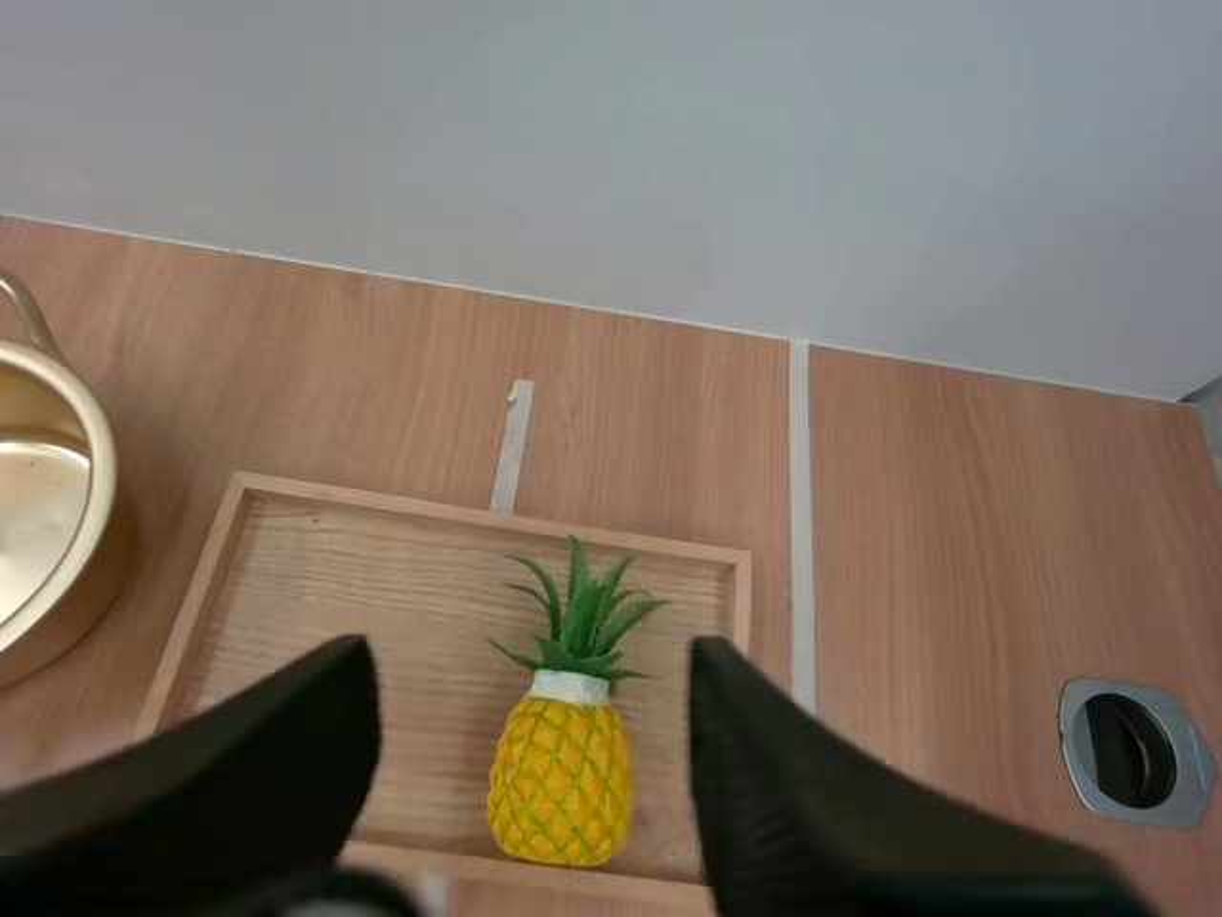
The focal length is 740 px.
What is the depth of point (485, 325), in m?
0.44
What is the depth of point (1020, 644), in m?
0.40
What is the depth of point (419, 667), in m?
0.35
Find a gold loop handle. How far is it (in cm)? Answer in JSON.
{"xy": [20, 295], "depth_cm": 32.1}
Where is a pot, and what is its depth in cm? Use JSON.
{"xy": [65, 438], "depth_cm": 37.0}
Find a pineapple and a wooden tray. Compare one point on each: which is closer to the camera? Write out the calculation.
Pineapple: at (562, 768), depth ≈ 28.3 cm
Wooden tray: at (308, 564), depth ≈ 36.1 cm
Compare the depths: 28.3 < 36.1
Answer: pineapple
